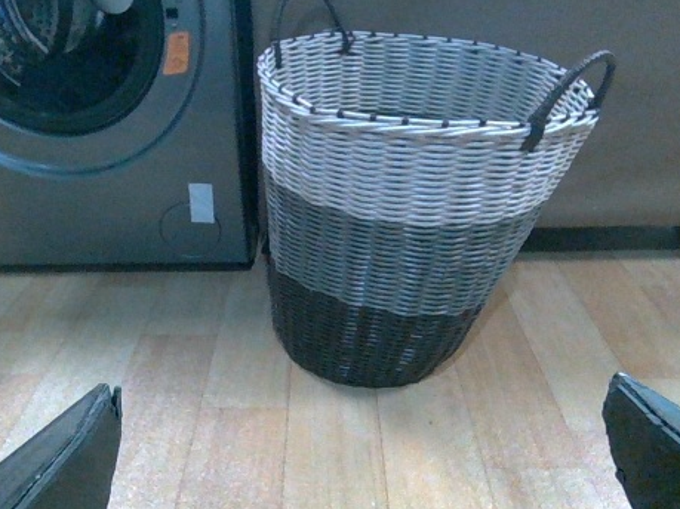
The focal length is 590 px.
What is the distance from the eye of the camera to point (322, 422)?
2.696 feet

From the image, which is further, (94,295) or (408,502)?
(94,295)

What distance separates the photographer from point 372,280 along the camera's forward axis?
755 millimetres

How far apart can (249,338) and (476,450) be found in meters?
0.40

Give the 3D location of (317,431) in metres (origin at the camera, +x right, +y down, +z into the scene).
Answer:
(-0.031, 0.244, 0.809)

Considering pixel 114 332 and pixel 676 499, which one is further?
pixel 114 332

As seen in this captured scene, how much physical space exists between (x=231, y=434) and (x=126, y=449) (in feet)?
0.46

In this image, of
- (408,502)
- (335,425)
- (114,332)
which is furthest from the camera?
(114,332)

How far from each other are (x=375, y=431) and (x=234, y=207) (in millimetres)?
438

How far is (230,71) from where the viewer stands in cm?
87.8

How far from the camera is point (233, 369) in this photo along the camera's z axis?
90.9 cm

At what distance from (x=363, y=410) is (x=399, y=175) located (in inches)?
14.15

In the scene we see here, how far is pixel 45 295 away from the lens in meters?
1.05

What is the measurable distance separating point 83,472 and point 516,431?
0.82m

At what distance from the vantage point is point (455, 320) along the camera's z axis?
81.1cm

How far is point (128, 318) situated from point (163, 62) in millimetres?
434

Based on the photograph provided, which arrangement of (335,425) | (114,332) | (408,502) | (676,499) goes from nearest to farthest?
1. (676,499)
2. (408,502)
3. (335,425)
4. (114,332)

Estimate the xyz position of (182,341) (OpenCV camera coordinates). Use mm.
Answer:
(-260, 143, 959)

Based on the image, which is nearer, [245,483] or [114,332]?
[245,483]

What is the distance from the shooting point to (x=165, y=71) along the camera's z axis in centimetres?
87.2

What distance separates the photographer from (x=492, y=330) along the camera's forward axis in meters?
1.00

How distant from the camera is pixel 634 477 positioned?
9.5 cm

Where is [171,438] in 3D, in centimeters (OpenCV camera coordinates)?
(-23.1, 25.2, 78.7)
